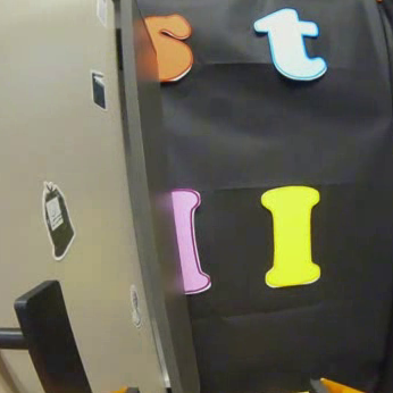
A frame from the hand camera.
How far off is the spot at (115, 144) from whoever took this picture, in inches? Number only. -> 16.1
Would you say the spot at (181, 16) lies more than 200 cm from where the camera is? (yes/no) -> no
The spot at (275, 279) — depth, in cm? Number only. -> 97.8
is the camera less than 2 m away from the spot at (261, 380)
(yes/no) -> yes
